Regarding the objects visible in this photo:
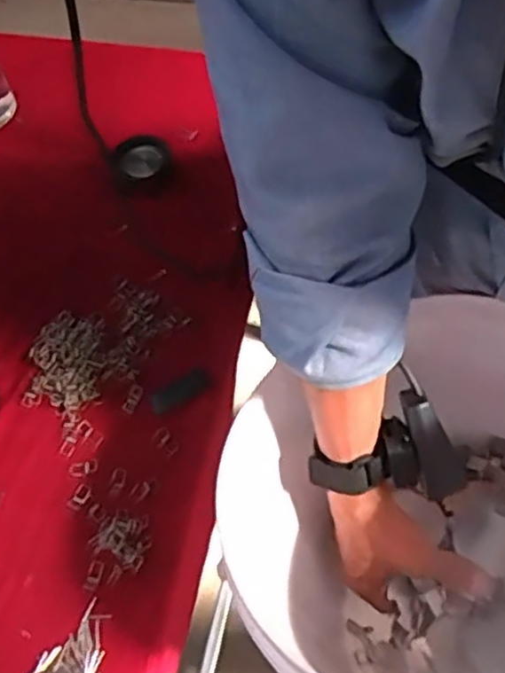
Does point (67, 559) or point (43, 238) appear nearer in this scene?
point (67, 559)

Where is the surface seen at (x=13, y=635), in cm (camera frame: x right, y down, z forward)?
(-18.9, 23.6, 53.2)

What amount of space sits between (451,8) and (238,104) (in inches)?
4.06

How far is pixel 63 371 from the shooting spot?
0.62 m

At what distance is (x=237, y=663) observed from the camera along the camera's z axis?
44.27 inches

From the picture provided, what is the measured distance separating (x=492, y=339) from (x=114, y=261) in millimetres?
374

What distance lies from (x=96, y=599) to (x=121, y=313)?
262mm

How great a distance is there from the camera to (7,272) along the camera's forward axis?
71.0 centimetres

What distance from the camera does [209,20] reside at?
0.908ft

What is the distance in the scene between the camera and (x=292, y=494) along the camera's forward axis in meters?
0.53

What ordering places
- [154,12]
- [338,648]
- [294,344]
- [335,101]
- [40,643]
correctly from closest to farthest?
[335,101]
[294,344]
[40,643]
[338,648]
[154,12]

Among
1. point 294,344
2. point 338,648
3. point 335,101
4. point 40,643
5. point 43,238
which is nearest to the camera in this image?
point 335,101

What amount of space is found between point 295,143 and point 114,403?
37.6cm

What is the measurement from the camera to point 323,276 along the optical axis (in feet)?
1.23

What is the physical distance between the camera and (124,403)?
616mm

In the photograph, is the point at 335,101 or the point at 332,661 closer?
the point at 335,101

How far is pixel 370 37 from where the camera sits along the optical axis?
0.28m

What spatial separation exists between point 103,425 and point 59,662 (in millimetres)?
191

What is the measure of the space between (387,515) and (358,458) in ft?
0.21

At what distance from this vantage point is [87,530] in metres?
0.57

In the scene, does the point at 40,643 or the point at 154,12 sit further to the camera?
the point at 154,12

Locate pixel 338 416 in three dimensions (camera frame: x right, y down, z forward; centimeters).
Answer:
(5.5, 5.1, 44.5)

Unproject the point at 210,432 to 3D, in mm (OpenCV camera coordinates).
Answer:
(-39, 86, 616)
